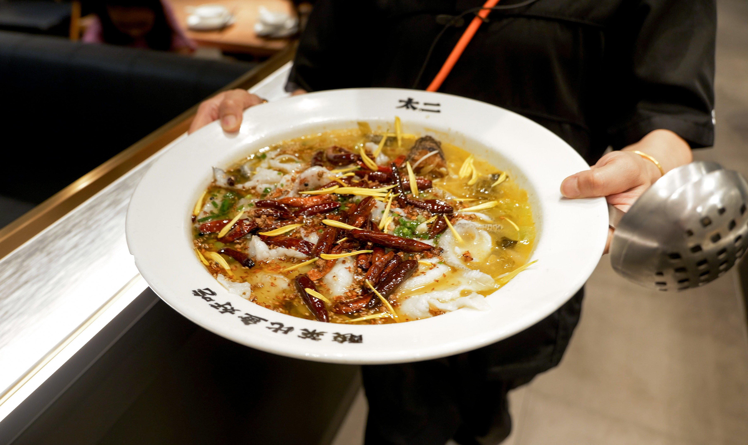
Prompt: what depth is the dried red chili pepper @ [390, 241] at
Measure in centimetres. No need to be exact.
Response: It's about 47 cm away.

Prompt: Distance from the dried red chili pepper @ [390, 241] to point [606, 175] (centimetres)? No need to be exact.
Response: It comes to 19 cm.

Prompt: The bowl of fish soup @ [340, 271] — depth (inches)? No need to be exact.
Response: About 18 in.

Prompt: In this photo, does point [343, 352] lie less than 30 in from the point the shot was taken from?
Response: Yep.

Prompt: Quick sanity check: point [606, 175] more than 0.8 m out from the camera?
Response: Nope.

